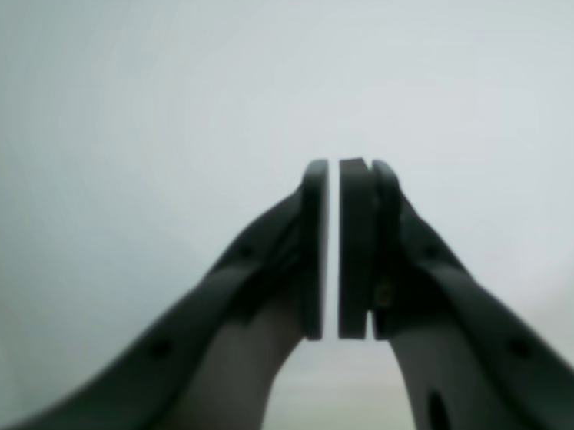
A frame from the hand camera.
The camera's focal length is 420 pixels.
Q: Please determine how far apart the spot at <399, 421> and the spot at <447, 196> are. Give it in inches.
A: 15.6 inches
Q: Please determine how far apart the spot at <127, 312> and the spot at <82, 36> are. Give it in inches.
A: 15.5 inches
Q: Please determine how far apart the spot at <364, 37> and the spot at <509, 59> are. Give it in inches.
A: 7.4 inches
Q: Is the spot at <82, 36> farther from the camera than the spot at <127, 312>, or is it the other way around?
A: the spot at <127, 312>
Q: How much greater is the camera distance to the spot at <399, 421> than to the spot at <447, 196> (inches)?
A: 4.7 inches
